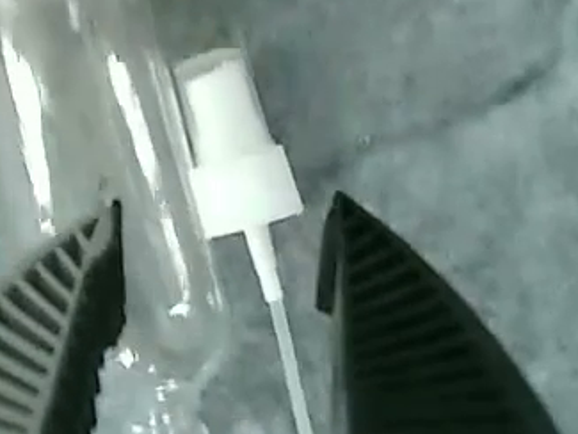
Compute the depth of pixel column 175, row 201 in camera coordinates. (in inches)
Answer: Around 7.7in.
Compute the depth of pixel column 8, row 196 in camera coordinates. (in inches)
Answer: Around 8.0in.
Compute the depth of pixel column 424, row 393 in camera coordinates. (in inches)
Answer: Around 3.7in.
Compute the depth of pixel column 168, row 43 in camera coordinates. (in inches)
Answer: Around 7.9in.
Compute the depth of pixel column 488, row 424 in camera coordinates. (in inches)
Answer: Around 3.5in.
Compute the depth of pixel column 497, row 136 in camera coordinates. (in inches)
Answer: Around 8.0in.
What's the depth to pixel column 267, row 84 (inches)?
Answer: Around 8.0in.
